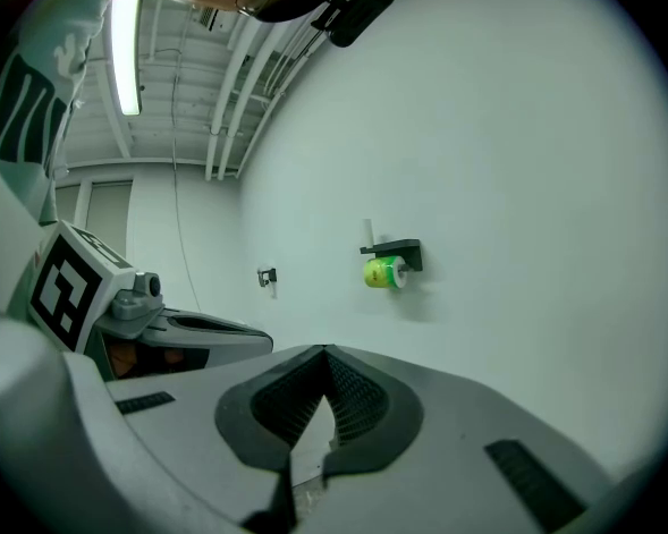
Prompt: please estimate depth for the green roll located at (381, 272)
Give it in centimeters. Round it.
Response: 48

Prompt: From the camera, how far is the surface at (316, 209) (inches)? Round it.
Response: 34

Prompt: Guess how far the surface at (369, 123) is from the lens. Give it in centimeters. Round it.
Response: 55

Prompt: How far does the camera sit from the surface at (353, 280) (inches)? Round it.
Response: 29

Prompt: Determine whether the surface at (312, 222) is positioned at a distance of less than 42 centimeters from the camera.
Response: Nope.

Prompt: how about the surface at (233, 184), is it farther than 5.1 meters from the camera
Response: Nope.

